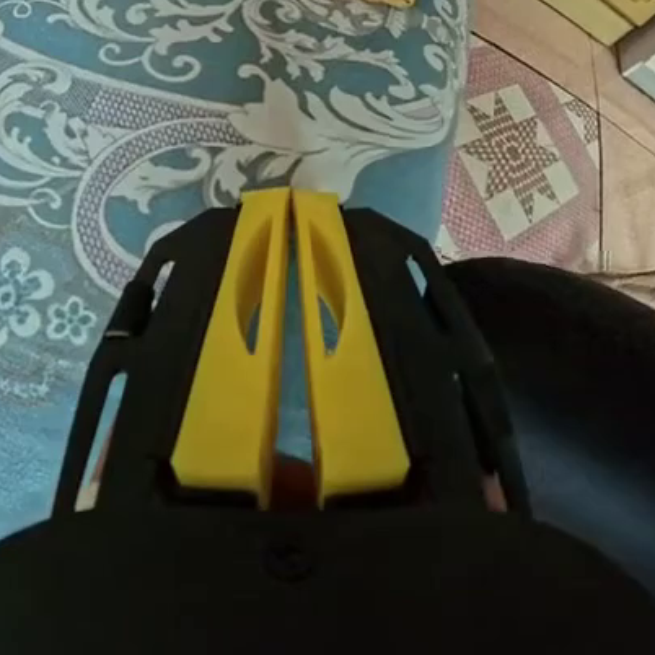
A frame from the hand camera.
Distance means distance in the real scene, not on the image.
the spot at pixel x=118, y=82 → the spot at pixel x=118, y=10 length - 7.1 cm
the spot at pixel x=46, y=486 depth value - 23.4 cm
distance camera to the spot at pixel x=13, y=82 - 24.0 cm
the spot at pixel x=41, y=173 depth from viewpoint - 24.5 cm
